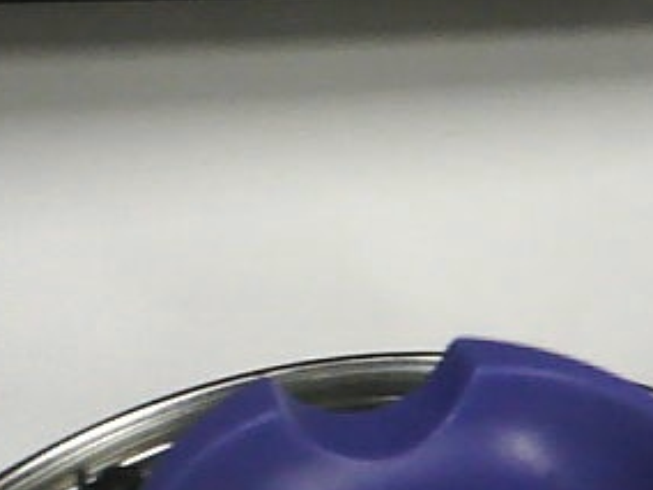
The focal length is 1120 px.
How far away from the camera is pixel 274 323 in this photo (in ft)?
1.382

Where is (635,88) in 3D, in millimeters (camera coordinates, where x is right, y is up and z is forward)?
(124, 63, 442)

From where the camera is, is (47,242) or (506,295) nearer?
(47,242)

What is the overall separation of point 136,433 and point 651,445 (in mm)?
93

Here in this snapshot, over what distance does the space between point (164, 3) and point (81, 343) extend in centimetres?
11.8

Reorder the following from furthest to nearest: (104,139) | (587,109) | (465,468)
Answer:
(587,109)
(104,139)
(465,468)

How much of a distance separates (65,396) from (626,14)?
0.825ft

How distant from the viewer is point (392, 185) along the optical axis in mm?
419

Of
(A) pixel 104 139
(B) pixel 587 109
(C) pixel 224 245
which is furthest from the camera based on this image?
(B) pixel 587 109

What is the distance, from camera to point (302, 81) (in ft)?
1.289

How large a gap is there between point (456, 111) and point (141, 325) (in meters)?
0.137

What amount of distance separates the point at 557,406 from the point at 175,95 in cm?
29.5

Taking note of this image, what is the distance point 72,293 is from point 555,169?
0.619 feet

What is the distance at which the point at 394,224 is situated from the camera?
1.394 ft

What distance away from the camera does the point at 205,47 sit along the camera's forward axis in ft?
1.238

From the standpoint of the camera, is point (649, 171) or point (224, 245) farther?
point (649, 171)

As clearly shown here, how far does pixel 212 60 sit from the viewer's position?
1.245ft

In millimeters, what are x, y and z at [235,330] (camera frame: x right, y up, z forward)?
(-33, -31, 416)

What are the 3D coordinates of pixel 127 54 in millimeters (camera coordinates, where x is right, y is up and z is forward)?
(-63, 61, 369)

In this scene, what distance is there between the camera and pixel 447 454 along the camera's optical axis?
3.82 inches

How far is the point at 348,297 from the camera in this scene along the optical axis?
429 millimetres

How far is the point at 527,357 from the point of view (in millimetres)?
103

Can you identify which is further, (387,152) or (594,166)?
(594,166)
